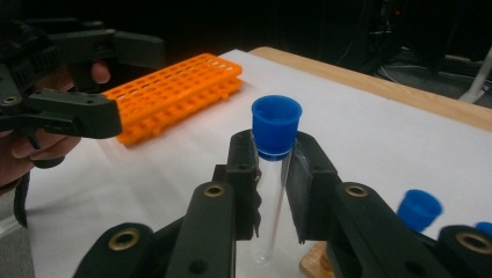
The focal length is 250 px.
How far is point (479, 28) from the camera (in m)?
1.537
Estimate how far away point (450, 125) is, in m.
0.340
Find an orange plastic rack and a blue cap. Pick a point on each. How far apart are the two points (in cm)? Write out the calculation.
Orange plastic rack: at (168, 95), depth ≈ 39.8 cm
Blue cap: at (277, 111), depth ≈ 7.2 cm
Offset in the image plane ≈ 14.4 cm
Depth offset = 39.8 − 7.2 = 32.6 cm
Distance = √(offset in the image plane² + depth offset²) = √(14.4² + 32.6²) = 35.6 cm
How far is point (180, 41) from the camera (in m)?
1.199
